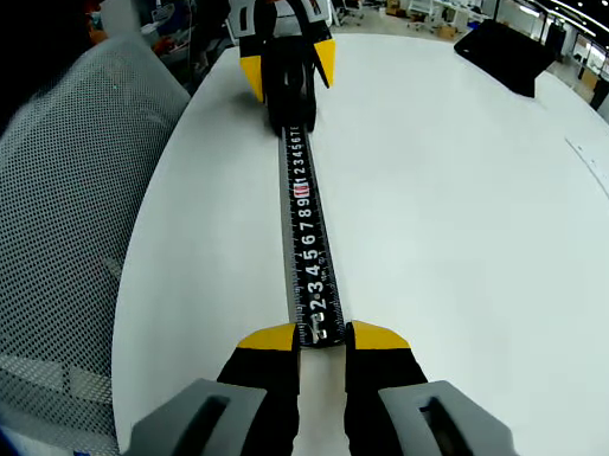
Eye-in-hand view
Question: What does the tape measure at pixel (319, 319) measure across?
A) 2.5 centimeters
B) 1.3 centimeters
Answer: A)

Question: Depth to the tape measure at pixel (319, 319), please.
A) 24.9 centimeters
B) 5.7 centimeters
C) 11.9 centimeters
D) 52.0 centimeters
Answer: C)

